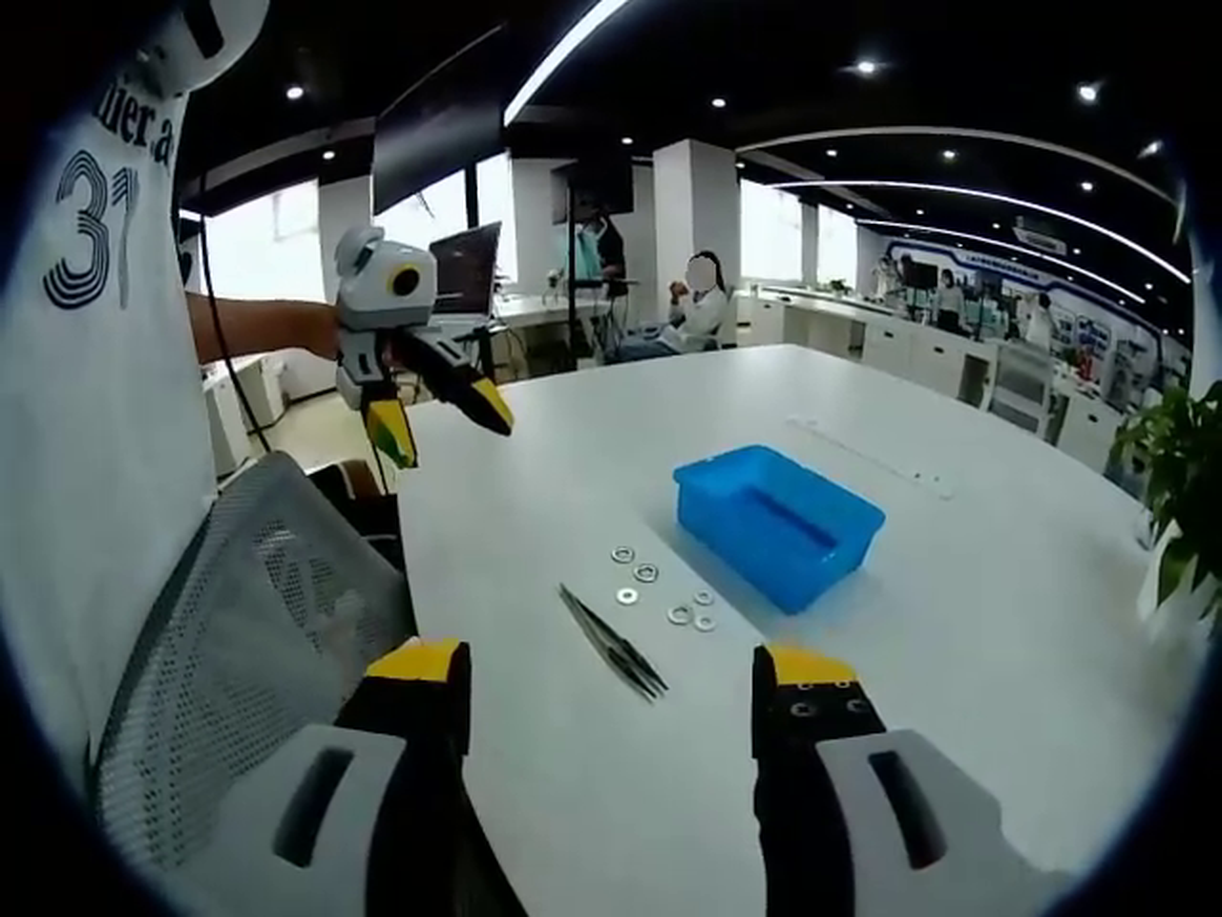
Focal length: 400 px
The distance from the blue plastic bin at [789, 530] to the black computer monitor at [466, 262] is 0.893 m.
